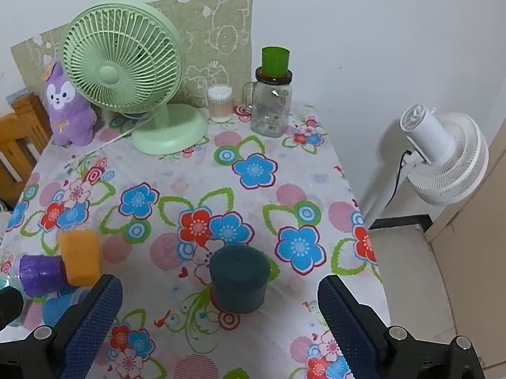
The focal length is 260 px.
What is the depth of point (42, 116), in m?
0.582
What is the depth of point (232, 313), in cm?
33.7
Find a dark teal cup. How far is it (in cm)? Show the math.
Pixel: (239, 279)
Edges: (211, 282), (269, 277)
Apparent size = √((269 - 211)² + (282 - 277)²) = 58 px
Real size ≈ 6.2 cm
Depth = focal length · real size / apparent size = 260 · 6.2 / 58 = 27.8 cm
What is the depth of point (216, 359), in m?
0.302
